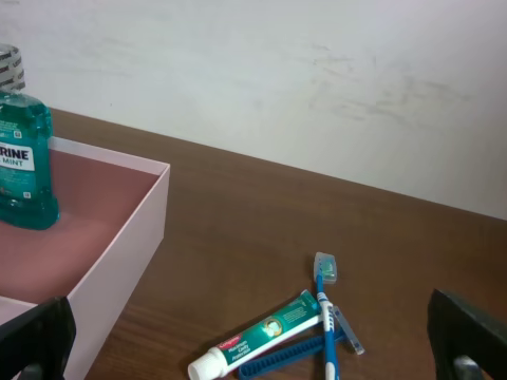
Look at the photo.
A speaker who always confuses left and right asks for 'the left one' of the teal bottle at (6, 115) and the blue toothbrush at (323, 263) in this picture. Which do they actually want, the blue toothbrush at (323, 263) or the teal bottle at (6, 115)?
the blue toothbrush
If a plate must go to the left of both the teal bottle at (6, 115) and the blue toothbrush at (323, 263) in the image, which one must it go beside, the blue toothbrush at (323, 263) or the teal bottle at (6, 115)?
the teal bottle
